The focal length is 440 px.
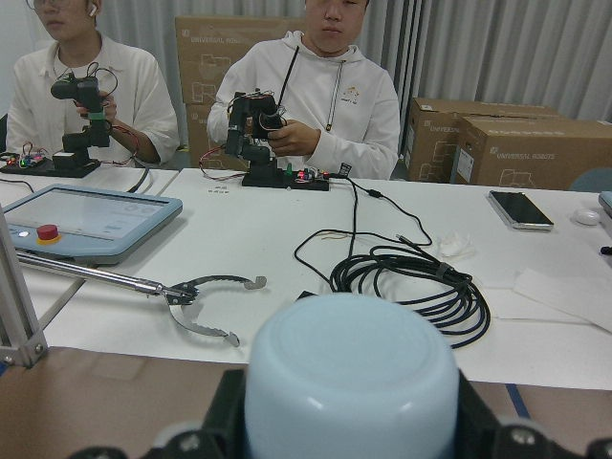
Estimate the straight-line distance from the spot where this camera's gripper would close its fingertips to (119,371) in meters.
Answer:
0.330

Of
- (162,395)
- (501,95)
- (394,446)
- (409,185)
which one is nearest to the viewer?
(394,446)

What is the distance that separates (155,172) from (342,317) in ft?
3.286

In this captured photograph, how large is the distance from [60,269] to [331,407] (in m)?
0.637

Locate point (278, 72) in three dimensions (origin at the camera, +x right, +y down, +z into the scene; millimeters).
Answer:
(-86, -462, 1305)

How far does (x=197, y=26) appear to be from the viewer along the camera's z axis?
8.328 feet

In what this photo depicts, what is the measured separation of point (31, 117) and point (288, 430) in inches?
60.01

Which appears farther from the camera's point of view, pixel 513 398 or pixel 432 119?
pixel 432 119

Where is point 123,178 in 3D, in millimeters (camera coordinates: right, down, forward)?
(-420, -117, 1015)

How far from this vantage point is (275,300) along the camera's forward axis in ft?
2.120

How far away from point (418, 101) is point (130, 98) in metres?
2.125

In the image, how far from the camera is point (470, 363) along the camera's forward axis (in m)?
0.553

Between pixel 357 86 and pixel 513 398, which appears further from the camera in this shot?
pixel 357 86

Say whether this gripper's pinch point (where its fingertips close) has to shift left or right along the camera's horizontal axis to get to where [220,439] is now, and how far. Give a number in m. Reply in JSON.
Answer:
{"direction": "left", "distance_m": 0.034}

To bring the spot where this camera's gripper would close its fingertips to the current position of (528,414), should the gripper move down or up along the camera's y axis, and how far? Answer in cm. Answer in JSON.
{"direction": "down", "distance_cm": 10.7}

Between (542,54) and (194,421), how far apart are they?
3.385 meters

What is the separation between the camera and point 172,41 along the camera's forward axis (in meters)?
2.992

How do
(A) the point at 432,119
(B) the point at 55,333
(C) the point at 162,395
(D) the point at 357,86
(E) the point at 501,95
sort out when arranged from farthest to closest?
(E) the point at 501,95 > (A) the point at 432,119 > (D) the point at 357,86 > (B) the point at 55,333 > (C) the point at 162,395

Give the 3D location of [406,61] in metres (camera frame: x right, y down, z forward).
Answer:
(0.669, -1.138, 3.013)

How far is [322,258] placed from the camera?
752mm

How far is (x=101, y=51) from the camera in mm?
1329

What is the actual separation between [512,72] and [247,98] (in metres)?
2.672

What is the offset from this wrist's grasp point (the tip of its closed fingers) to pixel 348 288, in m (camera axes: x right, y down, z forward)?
(0.049, 0.030, 0.504)

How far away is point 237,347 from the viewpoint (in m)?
0.561

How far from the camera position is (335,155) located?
120.8 cm

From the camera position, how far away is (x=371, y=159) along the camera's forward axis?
125.8 centimetres

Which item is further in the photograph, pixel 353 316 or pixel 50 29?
pixel 50 29
